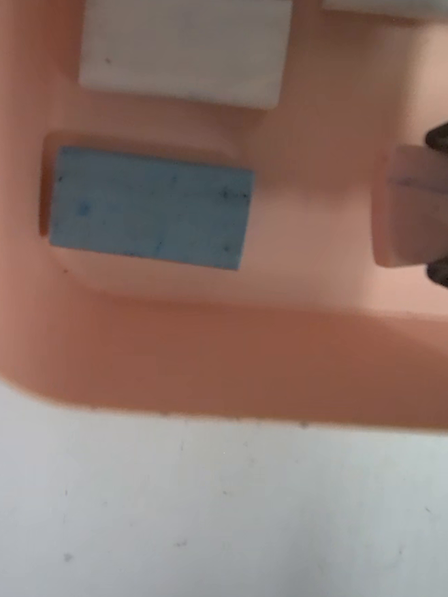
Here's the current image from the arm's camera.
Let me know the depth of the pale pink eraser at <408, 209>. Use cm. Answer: 9.1 centimeters.
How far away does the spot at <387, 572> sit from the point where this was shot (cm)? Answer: 16.2 centimeters.
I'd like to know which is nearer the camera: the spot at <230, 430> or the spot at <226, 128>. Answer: The spot at <226, 128>.
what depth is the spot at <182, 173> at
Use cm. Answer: 10.5 centimeters.
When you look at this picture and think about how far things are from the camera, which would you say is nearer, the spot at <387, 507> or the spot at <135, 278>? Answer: The spot at <135, 278>.
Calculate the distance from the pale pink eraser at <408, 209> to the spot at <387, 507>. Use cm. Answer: 10.0 centimeters.
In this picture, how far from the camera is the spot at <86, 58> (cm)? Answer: 9.6 centimeters.
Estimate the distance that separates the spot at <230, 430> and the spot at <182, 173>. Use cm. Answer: 7.6 centimeters.
